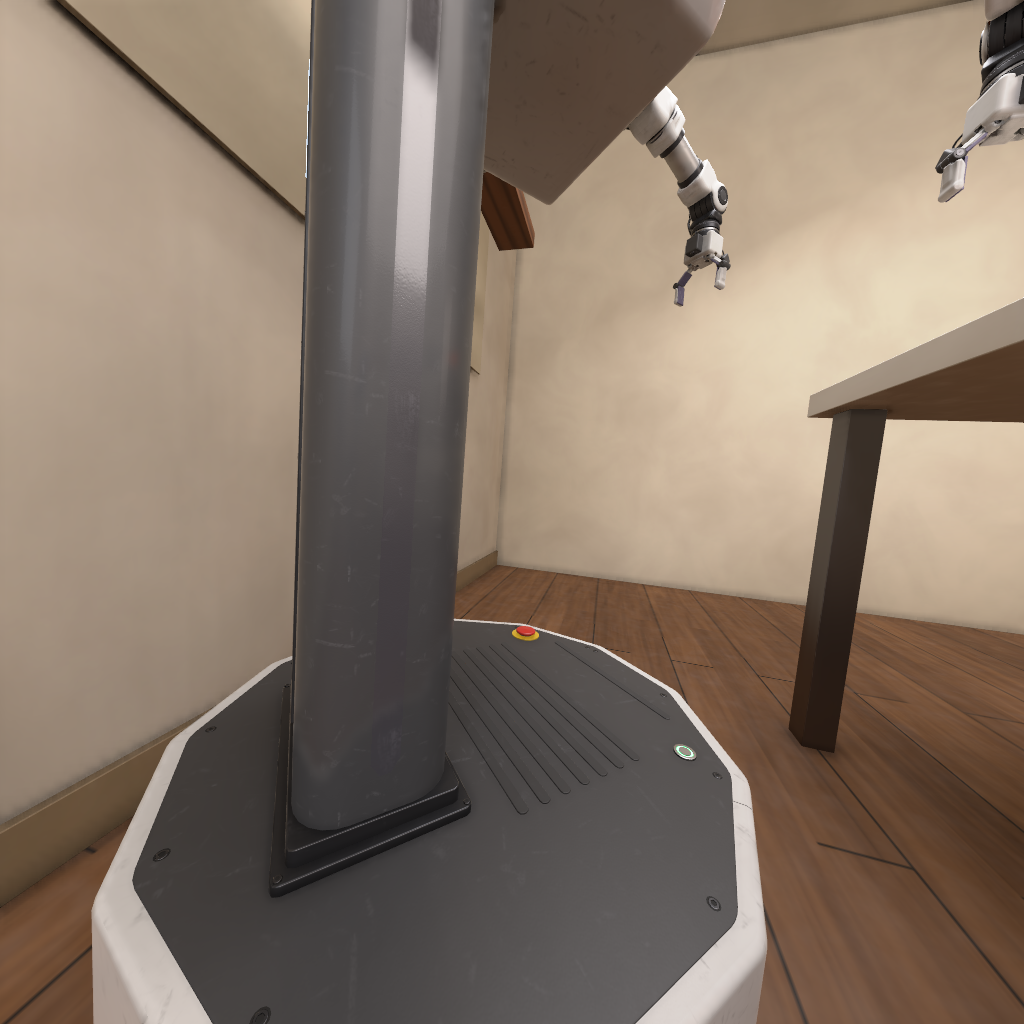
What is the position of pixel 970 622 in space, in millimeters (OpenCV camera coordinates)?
(2120, 511, 1678)

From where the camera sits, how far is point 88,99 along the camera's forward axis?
1.398 ft

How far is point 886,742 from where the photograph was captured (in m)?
0.810

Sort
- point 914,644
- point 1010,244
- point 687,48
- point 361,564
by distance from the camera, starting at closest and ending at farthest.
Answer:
point 361,564 < point 687,48 < point 914,644 < point 1010,244

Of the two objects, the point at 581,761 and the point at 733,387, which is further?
the point at 733,387

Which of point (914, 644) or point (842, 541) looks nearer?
point (842, 541)

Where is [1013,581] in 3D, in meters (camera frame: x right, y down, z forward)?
(2.253, 0.312, 1.630)

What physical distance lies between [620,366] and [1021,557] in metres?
1.988

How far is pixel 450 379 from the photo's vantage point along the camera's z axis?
0.253 meters

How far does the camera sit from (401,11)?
213mm

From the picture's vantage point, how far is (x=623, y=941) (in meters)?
0.213

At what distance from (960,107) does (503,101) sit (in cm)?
264.3

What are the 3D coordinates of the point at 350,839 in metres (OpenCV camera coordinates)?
(-0.110, 0.224, 0.248)

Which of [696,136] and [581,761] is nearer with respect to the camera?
[581,761]

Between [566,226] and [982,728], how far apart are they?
2.548m

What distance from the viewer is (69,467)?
0.438 m

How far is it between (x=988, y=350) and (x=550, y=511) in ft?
5.754

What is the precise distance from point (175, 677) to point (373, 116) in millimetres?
757

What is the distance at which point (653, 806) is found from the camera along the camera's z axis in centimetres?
30.6

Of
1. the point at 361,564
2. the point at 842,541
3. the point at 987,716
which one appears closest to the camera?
the point at 361,564

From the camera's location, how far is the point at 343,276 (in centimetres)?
21.6

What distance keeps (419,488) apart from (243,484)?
0.580 metres

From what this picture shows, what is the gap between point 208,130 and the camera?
1.756ft
